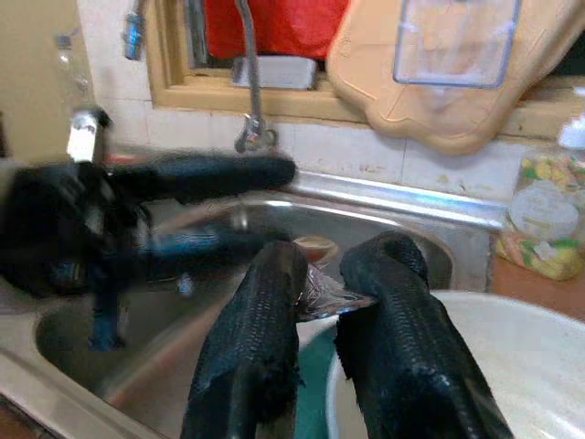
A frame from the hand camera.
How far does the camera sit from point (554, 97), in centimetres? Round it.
about 46 cm

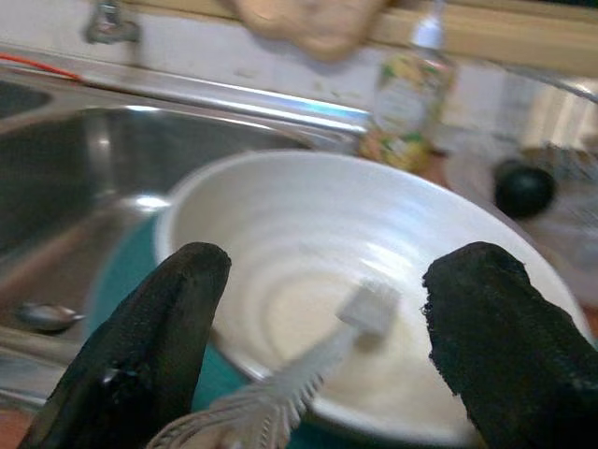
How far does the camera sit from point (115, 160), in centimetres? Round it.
about 51 cm

